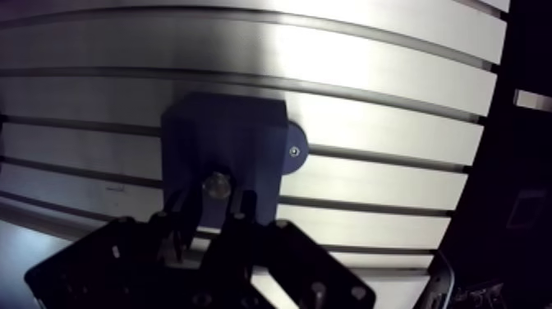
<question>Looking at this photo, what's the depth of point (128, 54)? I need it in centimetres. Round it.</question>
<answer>around 22 centimetres</answer>
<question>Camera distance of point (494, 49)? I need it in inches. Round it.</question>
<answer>around 8 inches</answer>
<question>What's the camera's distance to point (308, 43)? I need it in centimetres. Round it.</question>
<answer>around 22 centimetres</answer>
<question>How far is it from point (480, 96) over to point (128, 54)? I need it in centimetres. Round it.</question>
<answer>around 30 centimetres</answer>
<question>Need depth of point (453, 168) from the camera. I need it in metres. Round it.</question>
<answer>around 0.27 metres</answer>
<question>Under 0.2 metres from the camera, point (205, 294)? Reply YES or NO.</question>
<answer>YES</answer>
